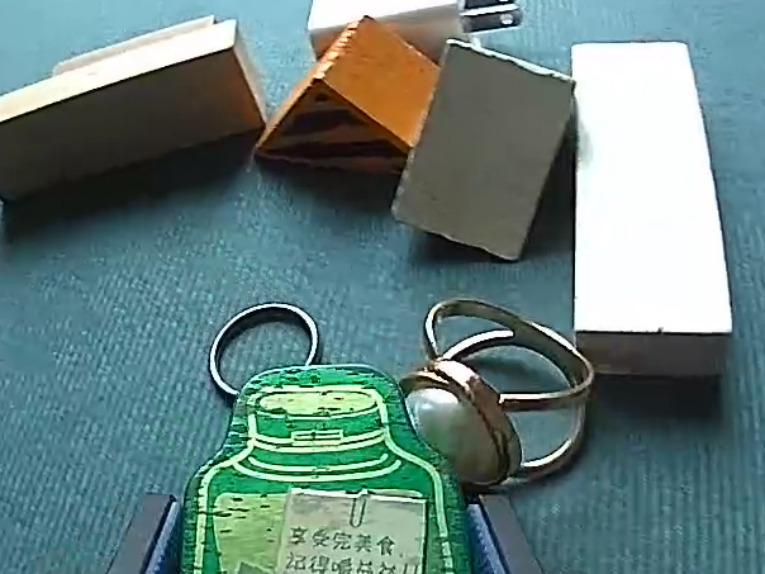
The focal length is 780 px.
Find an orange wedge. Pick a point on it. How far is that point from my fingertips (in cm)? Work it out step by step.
Where the fingertips would meet: pixel (337, 524), depth ≈ 12.9 cm
Orange wedge: pixel (347, 112), depth ≈ 18.0 cm
Forward = object depth - fingertip depth = 18.0 - 12.9 = 5.1 cm
Right of the fingertips ≈ 0.3 cm
Down from the fingertips ≈ -8.3 cm
Distance = √(forward² + right² + down²) = √(5.1² + 0.3² + (-8.3)²) = 9.7 cm
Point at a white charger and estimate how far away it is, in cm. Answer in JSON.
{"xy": [391, 4], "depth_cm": 20.1}
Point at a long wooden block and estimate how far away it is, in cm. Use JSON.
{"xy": [113, 124], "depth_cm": 21.1}
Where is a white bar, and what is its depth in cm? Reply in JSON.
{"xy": [645, 200], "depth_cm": 14.7}
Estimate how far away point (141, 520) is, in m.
0.107
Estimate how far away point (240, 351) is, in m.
0.170
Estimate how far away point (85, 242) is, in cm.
20.7
